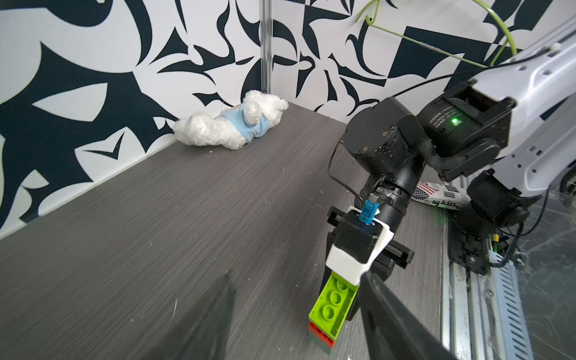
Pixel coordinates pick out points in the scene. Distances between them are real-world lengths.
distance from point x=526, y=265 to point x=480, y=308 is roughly 17 cm
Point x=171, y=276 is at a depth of 34 cm.
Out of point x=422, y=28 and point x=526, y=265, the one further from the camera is point x=422, y=28.
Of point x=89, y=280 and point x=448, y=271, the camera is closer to point x=89, y=280.
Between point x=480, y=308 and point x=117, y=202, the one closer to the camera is point x=480, y=308.
